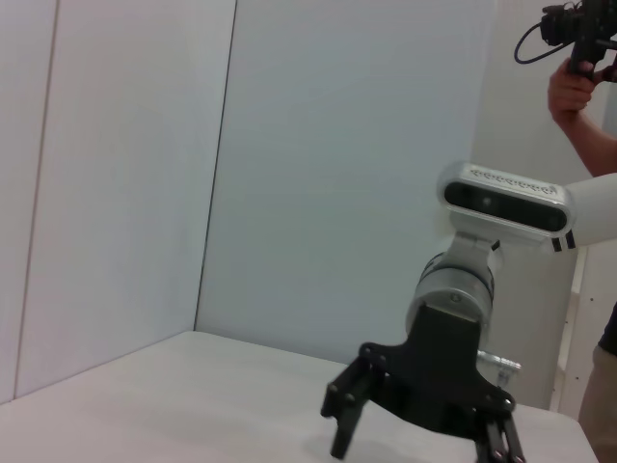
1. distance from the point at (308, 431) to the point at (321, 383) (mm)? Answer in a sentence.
It comes to 155 millimetres.
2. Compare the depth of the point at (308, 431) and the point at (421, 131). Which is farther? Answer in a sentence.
It's the point at (421, 131).
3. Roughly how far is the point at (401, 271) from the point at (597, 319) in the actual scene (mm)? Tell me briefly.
Roughly 1451 millimetres in a straight line.
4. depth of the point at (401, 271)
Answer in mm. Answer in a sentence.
The camera is 851 millimetres from the point at (401, 271).
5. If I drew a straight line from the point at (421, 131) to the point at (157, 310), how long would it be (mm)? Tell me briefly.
Looks like 445 millimetres.
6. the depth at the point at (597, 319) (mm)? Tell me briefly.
Looks like 2003 millimetres.
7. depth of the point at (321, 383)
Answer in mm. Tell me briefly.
770 millimetres from the camera.
